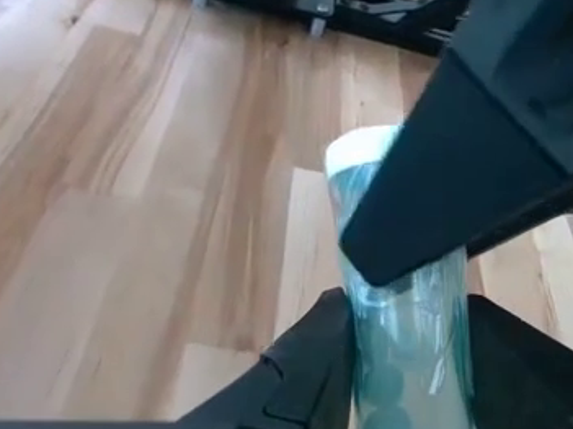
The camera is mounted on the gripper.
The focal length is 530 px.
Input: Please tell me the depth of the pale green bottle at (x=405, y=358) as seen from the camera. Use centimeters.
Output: 9.1 cm
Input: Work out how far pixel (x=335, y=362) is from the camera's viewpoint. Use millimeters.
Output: 75 mm
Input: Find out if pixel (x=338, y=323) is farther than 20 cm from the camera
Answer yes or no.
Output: no
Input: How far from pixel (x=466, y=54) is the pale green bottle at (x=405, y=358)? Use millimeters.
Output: 52 mm
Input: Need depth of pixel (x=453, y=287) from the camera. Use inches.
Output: 3.7 in
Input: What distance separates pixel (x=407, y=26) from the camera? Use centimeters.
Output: 50.3 cm
